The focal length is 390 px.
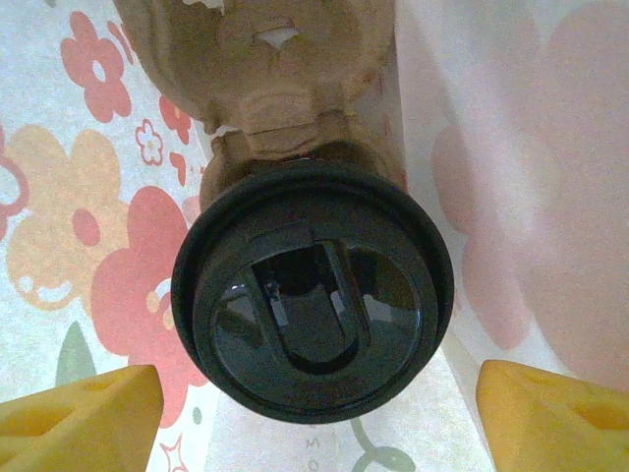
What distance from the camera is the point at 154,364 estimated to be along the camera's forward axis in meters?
0.138

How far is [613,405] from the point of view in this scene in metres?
0.069

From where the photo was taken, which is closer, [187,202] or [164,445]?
[164,445]

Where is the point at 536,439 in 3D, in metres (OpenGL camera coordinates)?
(0.041, -0.038, -0.071)

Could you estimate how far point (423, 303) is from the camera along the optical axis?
10.7 cm

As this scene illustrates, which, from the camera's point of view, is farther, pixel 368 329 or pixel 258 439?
pixel 258 439

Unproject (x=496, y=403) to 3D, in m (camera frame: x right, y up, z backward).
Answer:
(0.040, -0.037, -0.085)

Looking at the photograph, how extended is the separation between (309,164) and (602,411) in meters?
0.082

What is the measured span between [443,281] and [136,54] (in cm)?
14.4

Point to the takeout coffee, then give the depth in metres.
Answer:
(312,305), 0.105 metres

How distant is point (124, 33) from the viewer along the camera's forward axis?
14.5cm

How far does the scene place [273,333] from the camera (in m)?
0.110

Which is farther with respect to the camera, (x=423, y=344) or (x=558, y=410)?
(x=423, y=344)

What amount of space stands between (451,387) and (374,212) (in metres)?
0.097

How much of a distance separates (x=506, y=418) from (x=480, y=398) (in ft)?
0.043

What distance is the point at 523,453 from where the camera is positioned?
0.075m

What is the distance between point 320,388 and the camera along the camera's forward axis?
118 mm

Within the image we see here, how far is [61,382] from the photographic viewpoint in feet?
0.319
